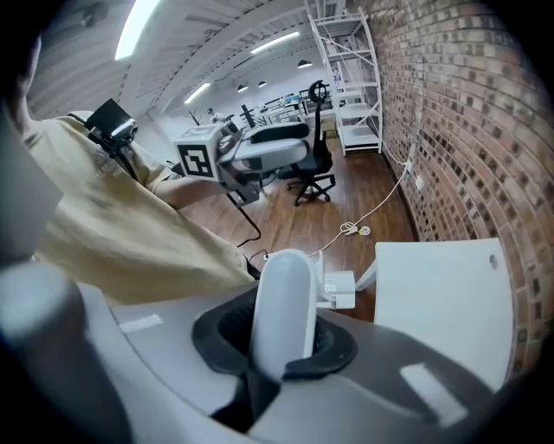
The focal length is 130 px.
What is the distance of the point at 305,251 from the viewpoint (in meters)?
1.21

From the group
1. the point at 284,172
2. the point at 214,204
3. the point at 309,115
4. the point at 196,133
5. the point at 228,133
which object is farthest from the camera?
the point at 309,115

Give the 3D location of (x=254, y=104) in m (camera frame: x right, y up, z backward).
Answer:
(-0.968, 4.363, -3.979)

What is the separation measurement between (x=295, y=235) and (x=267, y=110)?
4.14m

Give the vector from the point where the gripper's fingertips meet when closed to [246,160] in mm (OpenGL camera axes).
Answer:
(-35, 127, -48)

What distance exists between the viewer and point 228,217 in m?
1.97

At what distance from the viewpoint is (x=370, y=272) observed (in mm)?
473

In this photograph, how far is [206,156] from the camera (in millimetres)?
152

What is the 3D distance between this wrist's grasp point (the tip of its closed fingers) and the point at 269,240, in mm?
1337

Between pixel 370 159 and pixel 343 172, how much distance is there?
509 millimetres

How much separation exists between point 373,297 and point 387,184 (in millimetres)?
1250

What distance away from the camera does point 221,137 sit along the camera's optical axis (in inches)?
6.49

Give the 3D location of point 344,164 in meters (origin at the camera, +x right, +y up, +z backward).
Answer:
(0.946, 0.808, -1.724)

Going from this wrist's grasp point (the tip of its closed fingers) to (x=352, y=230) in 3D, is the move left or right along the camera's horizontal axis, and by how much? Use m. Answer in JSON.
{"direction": "right", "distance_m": 0.689}

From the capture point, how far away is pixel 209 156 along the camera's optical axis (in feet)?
0.50

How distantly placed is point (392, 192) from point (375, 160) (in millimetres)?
648

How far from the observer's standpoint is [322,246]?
117.2 centimetres

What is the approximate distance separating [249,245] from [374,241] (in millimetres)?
1285

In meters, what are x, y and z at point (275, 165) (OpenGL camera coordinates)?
(-0.005, 0.067, -0.155)

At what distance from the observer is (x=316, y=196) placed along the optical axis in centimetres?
155.7

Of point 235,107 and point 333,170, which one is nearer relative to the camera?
point 333,170

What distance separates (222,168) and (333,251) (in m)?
1.15

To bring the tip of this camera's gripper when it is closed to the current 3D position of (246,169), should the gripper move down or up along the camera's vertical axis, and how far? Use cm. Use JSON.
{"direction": "up", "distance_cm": 12.0}

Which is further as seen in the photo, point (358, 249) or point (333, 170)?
point (333, 170)

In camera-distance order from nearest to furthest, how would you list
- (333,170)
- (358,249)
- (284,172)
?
1. (358,249)
2. (284,172)
3. (333,170)

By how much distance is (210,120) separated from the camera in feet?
10.79

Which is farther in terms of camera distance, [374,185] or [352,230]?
[374,185]
